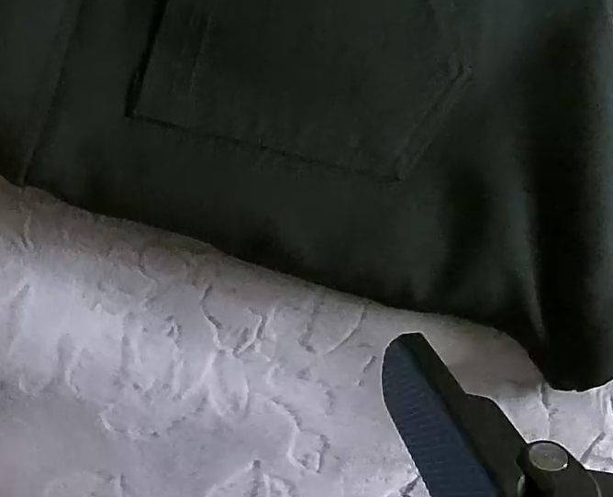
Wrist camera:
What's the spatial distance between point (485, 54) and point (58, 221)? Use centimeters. 16.5 cm.
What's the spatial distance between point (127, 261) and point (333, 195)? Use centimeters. 6.8 cm.
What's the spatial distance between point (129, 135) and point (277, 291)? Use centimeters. 6.9 cm.
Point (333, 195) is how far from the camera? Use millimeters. 177 mm.
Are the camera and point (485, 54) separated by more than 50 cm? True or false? False.
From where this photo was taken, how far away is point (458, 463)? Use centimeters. 8.6 cm.
